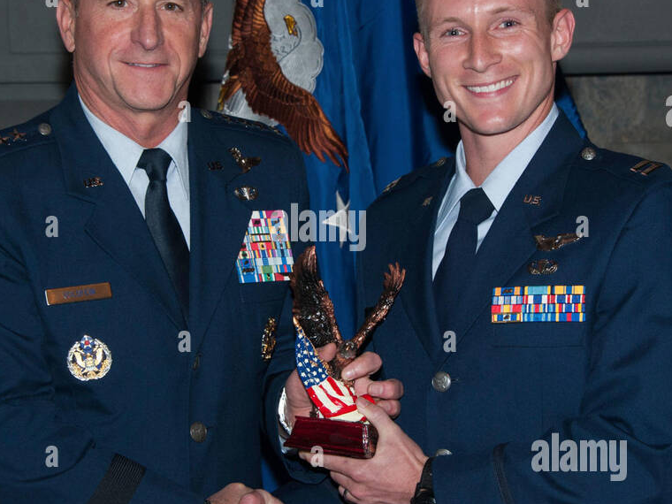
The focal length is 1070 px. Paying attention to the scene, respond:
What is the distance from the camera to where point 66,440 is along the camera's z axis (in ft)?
5.68

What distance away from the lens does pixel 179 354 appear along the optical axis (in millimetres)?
1858

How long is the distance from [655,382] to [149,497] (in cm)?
82

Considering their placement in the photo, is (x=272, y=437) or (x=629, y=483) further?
(x=272, y=437)

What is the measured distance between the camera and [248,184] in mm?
2060

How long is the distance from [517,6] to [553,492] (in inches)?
31.4

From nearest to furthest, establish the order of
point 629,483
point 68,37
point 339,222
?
point 629,483 → point 68,37 → point 339,222

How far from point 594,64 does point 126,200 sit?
208 centimetres

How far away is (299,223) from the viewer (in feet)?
7.09

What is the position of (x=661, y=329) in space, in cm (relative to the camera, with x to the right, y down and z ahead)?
(50, 12, 165)

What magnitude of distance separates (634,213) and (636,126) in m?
2.12

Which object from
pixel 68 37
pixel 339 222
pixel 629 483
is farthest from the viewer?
pixel 339 222

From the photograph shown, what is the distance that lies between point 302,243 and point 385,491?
60cm

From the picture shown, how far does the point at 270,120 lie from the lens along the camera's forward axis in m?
2.73

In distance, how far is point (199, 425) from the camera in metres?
1.85

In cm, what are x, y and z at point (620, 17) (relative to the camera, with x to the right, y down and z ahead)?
(92, -76, 349)

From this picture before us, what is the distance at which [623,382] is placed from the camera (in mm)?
1654

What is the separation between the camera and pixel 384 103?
281 cm

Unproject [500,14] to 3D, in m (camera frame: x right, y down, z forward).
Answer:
(0.28, -0.40, 1.82)

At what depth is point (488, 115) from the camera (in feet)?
6.02

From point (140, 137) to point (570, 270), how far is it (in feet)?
2.64

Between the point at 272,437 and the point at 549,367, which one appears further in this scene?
the point at 272,437

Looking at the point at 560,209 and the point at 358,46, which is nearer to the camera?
the point at 560,209
